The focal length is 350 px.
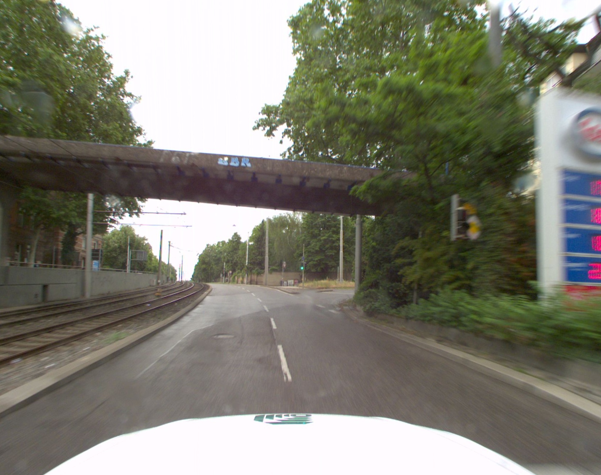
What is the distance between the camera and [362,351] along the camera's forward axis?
24.1ft

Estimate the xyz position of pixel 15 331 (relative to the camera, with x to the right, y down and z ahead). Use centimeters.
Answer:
(-901, 290, 1032)

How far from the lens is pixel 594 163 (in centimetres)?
696

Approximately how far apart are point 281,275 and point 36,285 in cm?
5120

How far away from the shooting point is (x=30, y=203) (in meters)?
29.7

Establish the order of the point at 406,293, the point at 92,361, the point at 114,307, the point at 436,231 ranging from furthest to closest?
1. the point at 114,307
2. the point at 406,293
3. the point at 436,231
4. the point at 92,361

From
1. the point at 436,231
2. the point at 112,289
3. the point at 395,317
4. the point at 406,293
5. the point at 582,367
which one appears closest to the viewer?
the point at 582,367

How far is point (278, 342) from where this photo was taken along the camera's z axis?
8.59 metres

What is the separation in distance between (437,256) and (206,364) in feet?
20.9

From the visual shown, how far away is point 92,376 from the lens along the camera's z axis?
18.1 ft

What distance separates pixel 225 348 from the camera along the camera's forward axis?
7.86 metres

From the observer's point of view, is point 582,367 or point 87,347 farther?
point 87,347

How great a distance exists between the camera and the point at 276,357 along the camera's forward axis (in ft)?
22.7

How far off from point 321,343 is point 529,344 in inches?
168

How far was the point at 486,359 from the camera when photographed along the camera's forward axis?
6017mm

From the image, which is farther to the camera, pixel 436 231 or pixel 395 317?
pixel 395 317

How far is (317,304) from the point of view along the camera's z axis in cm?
2051

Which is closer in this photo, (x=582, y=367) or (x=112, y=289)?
(x=582, y=367)

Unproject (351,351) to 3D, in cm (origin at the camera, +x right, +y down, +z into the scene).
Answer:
(108, 241, 738)

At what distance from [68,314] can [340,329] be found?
11.6 meters

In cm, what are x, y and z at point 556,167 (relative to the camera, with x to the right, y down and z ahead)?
(444, -117, 667)

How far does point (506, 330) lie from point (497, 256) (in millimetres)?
1972

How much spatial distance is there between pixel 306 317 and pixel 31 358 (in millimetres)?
9566
